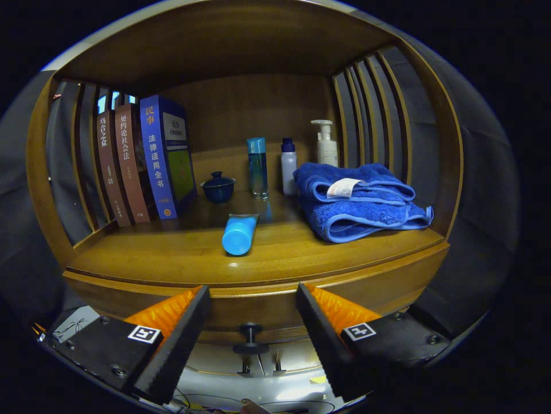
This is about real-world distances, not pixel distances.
[INFO] point 138,93–point 232,89 distance: 27.8 centimetres
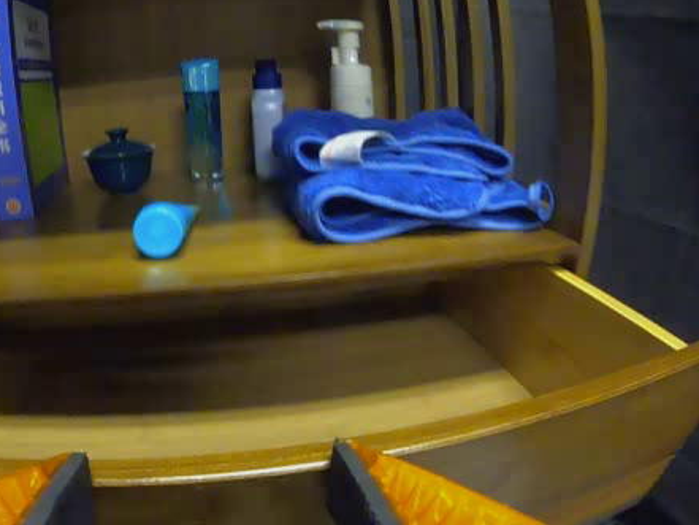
[INFO] point 65,121–point 612,338 distance: 58.3 centimetres
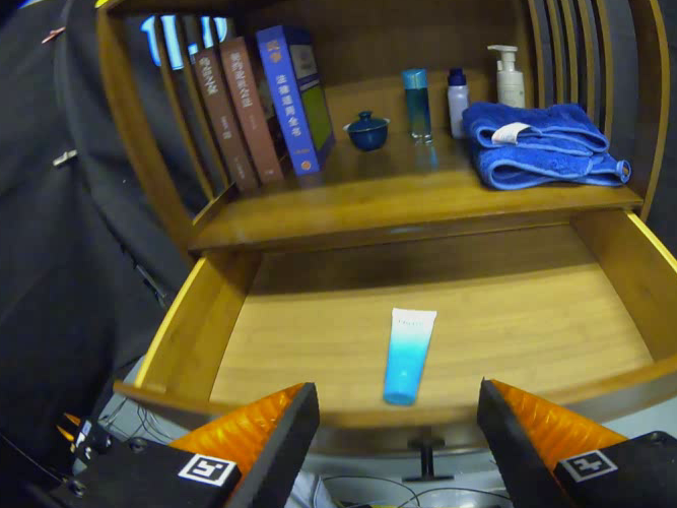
[INFO] point 323,24–point 600,196 distance: 58.1 centimetres
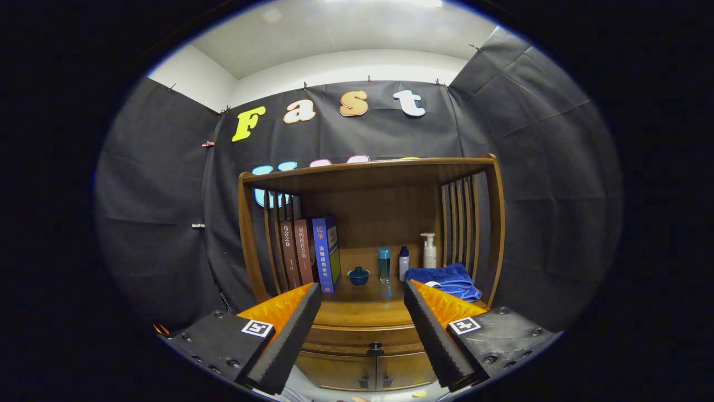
[INFO] point 451,117–point 256,122 distance: 170.9 centimetres
